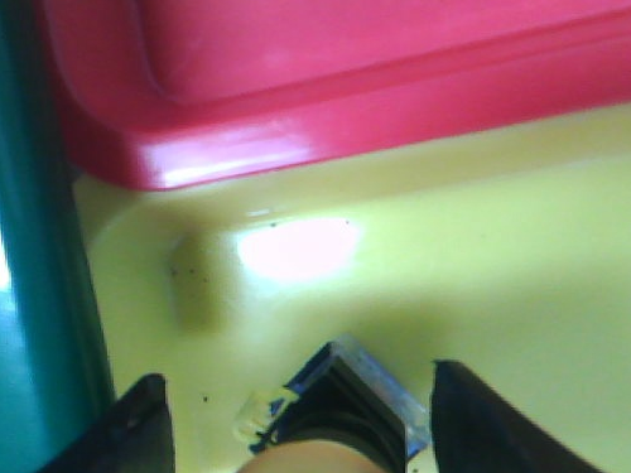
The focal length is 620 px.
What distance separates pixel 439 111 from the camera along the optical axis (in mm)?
143

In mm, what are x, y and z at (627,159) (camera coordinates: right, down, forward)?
(82, -20, 168)

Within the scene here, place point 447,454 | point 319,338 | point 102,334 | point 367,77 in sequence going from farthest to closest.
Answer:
point 319,338
point 367,77
point 102,334
point 447,454

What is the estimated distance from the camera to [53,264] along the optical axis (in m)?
0.123

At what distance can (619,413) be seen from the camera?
0.571 ft

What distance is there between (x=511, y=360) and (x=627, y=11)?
3.73 inches

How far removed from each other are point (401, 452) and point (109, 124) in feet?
0.339

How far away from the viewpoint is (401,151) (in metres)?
0.148

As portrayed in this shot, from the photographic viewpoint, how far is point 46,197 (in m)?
0.123

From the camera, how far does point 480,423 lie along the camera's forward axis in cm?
9.0

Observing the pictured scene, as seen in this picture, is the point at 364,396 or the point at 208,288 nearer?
the point at 364,396

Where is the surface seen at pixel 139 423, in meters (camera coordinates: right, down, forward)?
(-0.026, 0.028, 0.092)

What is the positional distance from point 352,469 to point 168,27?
0.434 ft

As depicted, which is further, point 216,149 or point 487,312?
point 487,312

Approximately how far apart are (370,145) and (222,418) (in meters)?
0.097

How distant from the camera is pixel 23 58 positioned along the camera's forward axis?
0.123 m

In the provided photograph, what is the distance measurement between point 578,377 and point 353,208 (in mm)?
77

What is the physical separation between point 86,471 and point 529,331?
13.1cm

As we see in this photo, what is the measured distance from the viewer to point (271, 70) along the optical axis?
6.97 inches

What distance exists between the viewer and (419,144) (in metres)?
0.146

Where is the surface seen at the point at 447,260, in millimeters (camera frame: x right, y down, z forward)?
(37, 7, 176)

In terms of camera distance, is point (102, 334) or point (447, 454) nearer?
point (447, 454)

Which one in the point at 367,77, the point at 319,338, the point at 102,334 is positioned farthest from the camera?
the point at 319,338
